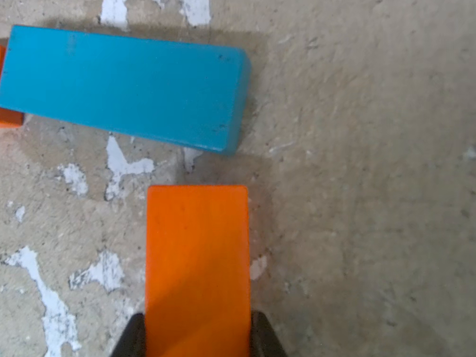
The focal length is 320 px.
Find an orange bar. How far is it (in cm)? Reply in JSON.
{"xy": [198, 251], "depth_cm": 8.8}
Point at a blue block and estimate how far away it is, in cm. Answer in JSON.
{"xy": [164, 90], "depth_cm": 9.8}
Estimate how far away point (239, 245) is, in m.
0.087
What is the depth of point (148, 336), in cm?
8.6
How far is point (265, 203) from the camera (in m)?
0.101
